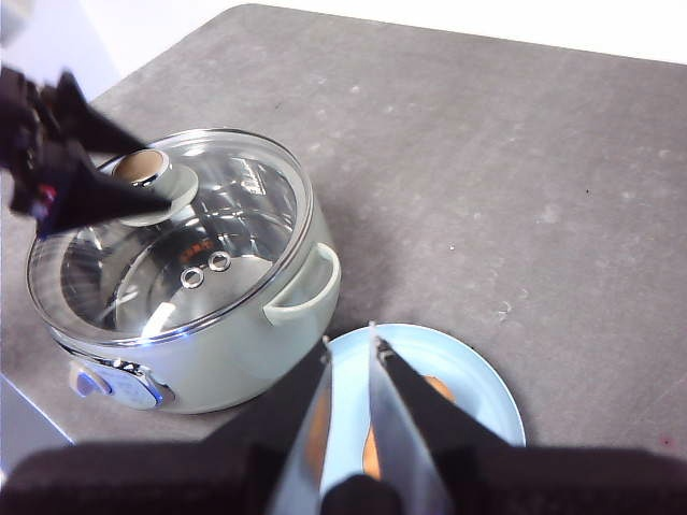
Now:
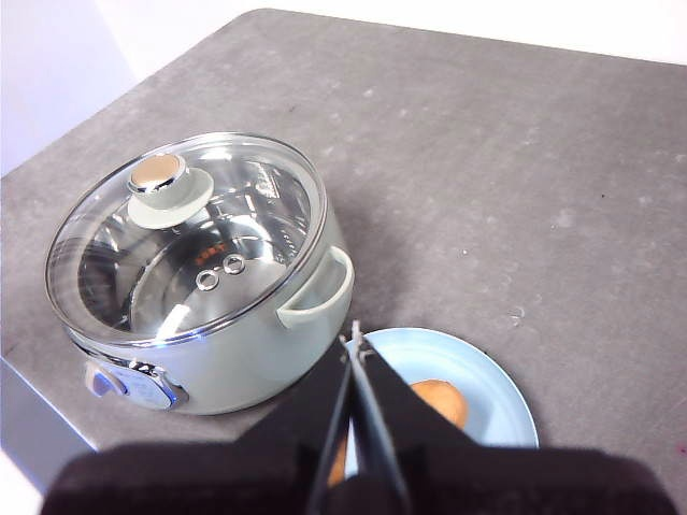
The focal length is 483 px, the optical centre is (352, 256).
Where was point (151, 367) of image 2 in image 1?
[135, 366]
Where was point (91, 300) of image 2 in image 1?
[75, 299]
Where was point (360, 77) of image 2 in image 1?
[347, 74]
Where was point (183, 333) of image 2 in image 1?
[168, 332]
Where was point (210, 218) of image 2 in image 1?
[195, 216]
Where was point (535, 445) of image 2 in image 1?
[522, 439]
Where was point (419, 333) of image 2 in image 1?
[407, 329]
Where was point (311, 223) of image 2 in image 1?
[297, 219]
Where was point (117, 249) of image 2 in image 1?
[101, 248]
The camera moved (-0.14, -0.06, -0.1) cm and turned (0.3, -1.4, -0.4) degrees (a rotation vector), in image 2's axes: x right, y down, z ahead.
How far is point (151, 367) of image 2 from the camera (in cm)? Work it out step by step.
Same point in image 1: (135, 366)
Lens distortion: small
Corrected for the turn = (135, 366) rotated by (-0.3, 1.4, 0.4) degrees = (148, 366)
Disparity in x = 148 - 151 = -3 px, too small to triangulate
Depth ≈ 35.4 cm
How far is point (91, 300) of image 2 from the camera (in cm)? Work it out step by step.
Same point in image 1: (75, 299)
Lens distortion: small
Corrected for the turn = (75, 299) rotated by (-0.3, 1.4, 0.4) degrees = (90, 299)
Disparity in x = 90 - 91 = -1 px, too small to triangulate
Depth ≈ 40.5 cm
